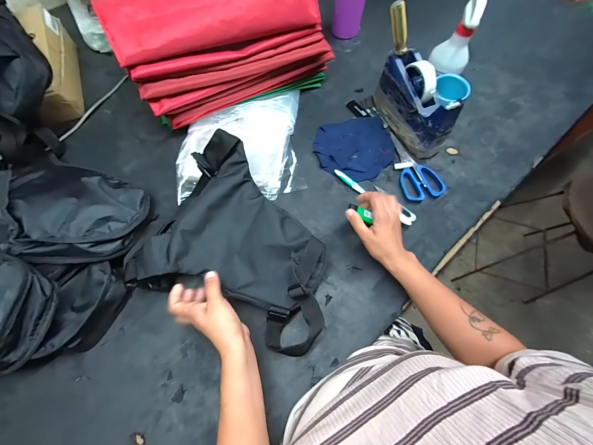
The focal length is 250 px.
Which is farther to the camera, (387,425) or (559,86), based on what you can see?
(559,86)

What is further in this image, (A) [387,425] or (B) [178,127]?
(B) [178,127]

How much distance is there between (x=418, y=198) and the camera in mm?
505

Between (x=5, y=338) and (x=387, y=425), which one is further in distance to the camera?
(x=5, y=338)

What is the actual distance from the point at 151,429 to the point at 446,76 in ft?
2.71

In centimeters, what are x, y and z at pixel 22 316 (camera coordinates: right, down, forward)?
(-37.2, 12.7, 33.8)

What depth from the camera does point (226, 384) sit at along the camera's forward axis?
307mm

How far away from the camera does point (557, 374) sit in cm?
20.6

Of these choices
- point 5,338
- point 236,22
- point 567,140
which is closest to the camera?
point 5,338

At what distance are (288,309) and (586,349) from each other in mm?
1507

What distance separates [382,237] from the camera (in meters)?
0.40

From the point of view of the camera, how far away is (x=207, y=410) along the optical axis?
0.37 meters

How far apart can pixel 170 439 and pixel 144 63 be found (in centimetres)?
59.2

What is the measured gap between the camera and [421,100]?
50.0cm

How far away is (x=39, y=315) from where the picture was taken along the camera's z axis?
35.3cm

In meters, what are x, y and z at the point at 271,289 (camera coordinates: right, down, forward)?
(-0.040, 0.106, 0.395)

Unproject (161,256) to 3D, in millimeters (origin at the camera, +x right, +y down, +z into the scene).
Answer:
(-204, 51, 377)

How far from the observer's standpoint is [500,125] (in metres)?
0.57

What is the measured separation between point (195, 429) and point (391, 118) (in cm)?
67.2

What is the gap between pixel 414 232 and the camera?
0.48 m

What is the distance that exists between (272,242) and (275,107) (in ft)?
1.12

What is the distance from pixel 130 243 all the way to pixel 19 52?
384 millimetres

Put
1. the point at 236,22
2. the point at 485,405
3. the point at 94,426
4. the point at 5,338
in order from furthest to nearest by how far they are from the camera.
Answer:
the point at 236,22
the point at 94,426
the point at 5,338
the point at 485,405
